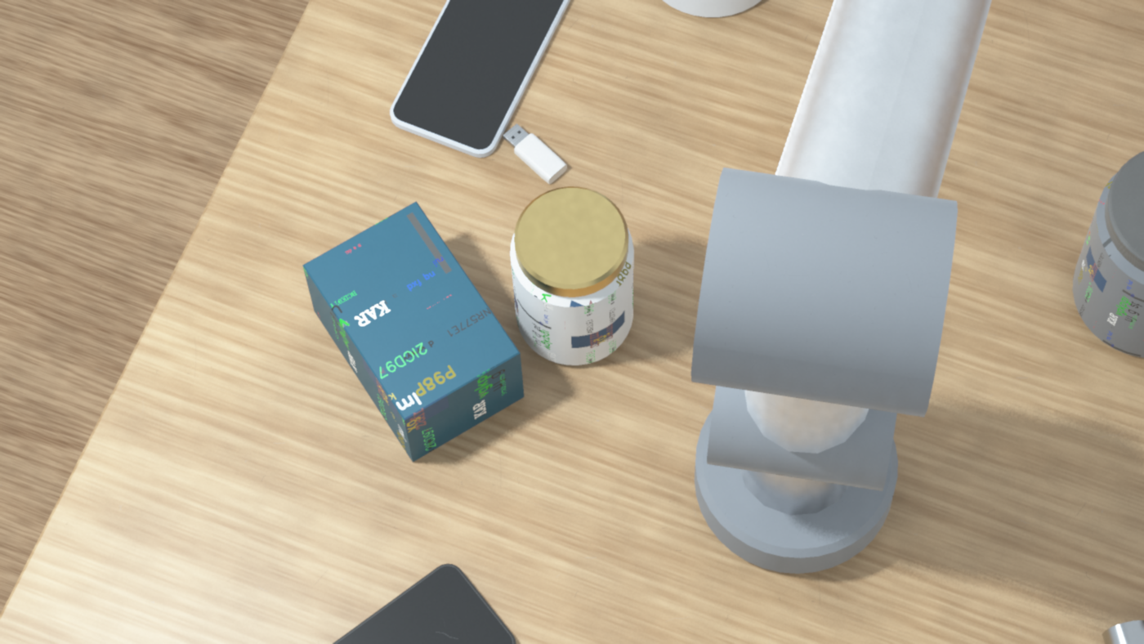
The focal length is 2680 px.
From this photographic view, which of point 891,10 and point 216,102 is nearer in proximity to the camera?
point 891,10

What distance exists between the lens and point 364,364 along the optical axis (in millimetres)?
1554

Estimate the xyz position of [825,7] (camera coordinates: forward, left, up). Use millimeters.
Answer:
(1709, -162, 200)

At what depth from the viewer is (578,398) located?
1601mm

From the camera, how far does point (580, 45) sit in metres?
1.702

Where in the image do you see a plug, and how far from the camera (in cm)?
(535, 154), 166.0 cm

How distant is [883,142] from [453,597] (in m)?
0.526

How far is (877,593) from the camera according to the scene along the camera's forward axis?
1546mm

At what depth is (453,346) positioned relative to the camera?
5.064 feet

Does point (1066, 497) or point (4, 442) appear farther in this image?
point (4, 442)

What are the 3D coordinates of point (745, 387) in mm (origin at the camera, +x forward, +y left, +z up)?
(1099, -71, -27)

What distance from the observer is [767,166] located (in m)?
1.663

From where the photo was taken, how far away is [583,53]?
1.699m

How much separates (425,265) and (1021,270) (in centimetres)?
36.4

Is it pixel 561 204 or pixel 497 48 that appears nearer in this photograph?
pixel 561 204

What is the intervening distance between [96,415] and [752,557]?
113.8 centimetres

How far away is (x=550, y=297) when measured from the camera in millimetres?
1528

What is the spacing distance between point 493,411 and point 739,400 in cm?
21.9
